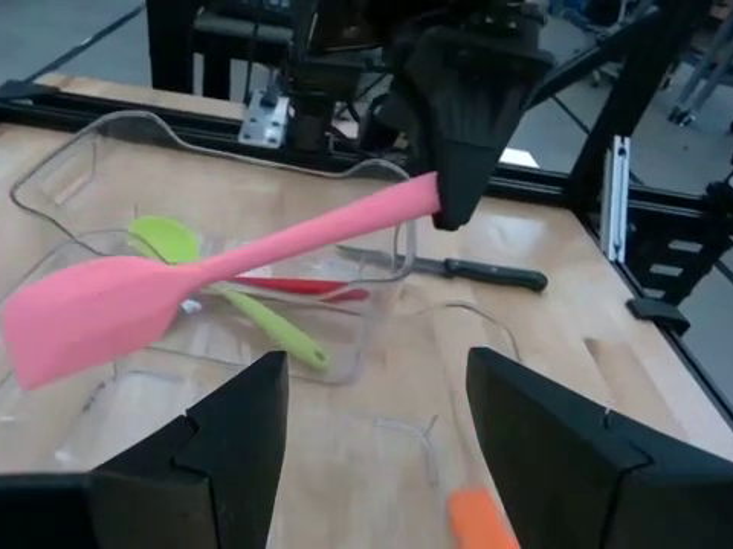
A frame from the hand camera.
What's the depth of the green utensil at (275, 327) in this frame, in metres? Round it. 0.37
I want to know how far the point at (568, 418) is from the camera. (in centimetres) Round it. 7
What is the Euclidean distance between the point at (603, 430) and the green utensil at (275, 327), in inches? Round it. 13
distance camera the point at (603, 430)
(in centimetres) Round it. 7
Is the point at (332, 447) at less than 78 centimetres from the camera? Yes
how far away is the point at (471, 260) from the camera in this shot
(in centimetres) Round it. 54
